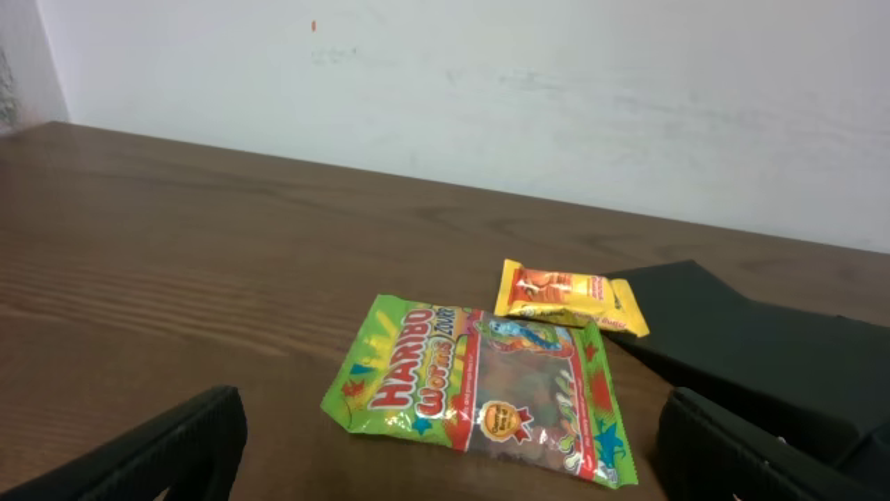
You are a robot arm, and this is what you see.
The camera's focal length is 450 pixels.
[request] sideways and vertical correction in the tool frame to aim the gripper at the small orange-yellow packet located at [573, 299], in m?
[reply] Right: 0.105 m / down: 0.131 m
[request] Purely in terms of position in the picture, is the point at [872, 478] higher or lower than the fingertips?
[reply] Lower
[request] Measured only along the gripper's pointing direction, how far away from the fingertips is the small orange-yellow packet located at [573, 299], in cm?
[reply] 25.1 cm
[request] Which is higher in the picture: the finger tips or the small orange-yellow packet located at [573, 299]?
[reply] The small orange-yellow packet located at [573, 299]
